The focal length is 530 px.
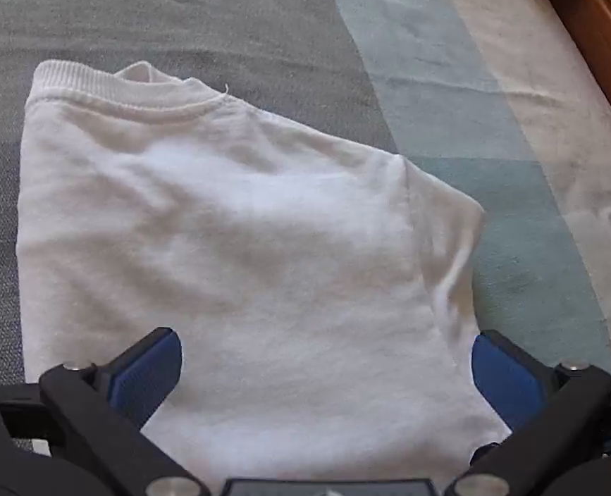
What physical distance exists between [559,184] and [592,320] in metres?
0.126

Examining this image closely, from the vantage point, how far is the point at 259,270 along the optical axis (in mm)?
206

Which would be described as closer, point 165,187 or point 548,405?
point 548,405

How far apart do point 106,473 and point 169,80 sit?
0.659 ft

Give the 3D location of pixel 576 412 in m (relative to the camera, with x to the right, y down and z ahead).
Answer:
(0.046, 0.029, 0.079)

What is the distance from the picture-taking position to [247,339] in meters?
0.193

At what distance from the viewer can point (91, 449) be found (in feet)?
0.232

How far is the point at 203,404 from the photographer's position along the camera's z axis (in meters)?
0.171

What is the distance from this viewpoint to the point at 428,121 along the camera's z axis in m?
0.355

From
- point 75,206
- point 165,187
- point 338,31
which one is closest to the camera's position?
point 75,206

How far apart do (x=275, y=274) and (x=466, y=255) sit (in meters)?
0.117

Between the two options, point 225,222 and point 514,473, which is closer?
point 514,473

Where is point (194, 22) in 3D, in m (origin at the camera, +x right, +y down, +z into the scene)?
(-0.063, -0.126, 0.272)

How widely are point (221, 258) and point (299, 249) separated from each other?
0.114ft

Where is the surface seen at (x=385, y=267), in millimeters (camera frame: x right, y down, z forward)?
(36, 9, 235)

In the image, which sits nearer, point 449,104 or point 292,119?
point 292,119

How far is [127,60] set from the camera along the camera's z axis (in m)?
0.240

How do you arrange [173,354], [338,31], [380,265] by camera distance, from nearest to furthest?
1. [173,354]
2. [380,265]
3. [338,31]

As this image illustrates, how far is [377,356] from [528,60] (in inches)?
17.02

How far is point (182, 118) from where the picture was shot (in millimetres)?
221

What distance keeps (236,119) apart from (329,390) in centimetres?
12.7

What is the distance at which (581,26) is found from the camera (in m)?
0.658

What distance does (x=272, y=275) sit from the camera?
20.8cm
